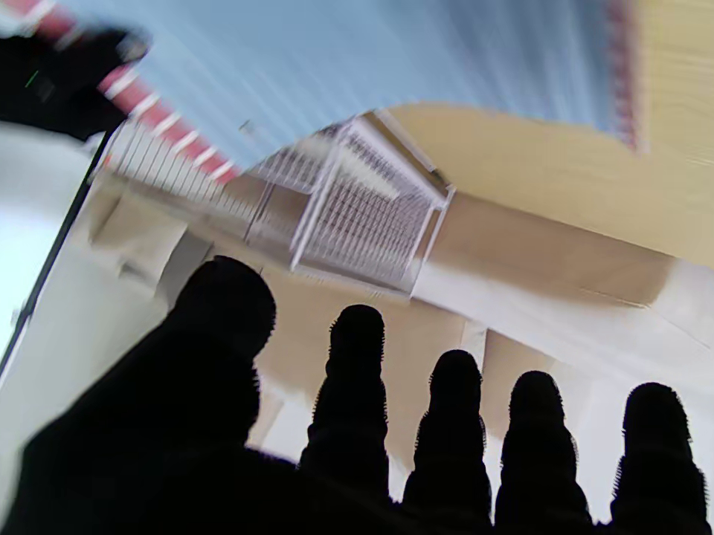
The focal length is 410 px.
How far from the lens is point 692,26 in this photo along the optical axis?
0.139 meters

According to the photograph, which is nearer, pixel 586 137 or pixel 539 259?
pixel 586 137

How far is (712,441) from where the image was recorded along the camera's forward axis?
391 millimetres

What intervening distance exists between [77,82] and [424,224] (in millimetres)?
377

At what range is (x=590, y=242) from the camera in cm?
47.2

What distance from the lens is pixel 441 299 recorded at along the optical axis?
55.8cm

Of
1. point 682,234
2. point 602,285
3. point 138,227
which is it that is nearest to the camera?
point 682,234

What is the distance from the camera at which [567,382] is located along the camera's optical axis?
46.8cm

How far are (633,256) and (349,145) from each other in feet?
1.156

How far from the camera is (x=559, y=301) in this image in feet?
1.554

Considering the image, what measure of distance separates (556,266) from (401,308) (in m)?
0.222

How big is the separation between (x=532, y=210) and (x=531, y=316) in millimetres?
141

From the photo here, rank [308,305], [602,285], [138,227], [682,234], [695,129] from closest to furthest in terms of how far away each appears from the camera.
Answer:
[695,129], [682,234], [602,285], [308,305], [138,227]

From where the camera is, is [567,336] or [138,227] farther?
[138,227]

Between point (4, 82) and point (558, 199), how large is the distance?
0.428 metres

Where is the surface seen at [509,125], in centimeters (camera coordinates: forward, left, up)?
(27.8, -10.9, 10.1)

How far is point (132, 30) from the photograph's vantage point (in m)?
0.311

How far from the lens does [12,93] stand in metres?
0.288

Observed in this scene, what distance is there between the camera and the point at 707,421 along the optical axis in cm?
39.8

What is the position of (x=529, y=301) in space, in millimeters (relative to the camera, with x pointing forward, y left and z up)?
(490, -219, -43)

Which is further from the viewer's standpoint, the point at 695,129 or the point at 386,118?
the point at 386,118

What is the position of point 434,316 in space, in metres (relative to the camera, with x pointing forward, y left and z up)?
(0.569, -0.112, -0.069)

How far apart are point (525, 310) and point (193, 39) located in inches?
17.22
